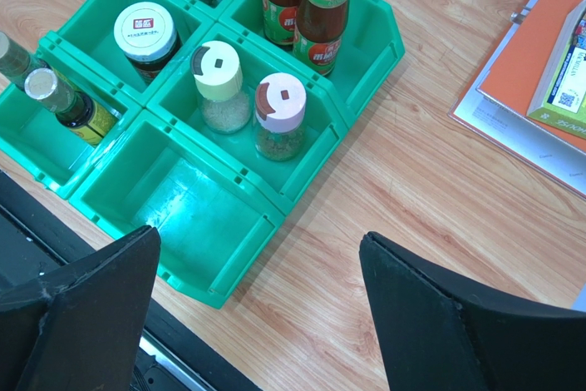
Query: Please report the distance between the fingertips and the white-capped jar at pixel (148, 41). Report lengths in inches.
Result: 11.5 inches
